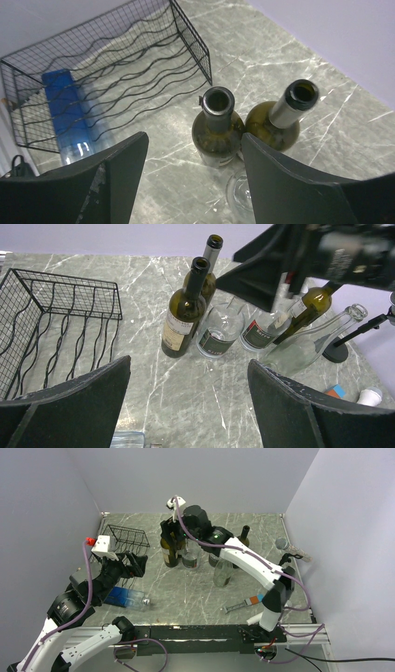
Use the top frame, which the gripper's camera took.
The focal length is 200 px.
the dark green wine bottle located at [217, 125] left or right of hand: right
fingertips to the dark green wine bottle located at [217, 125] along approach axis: 0.04 m
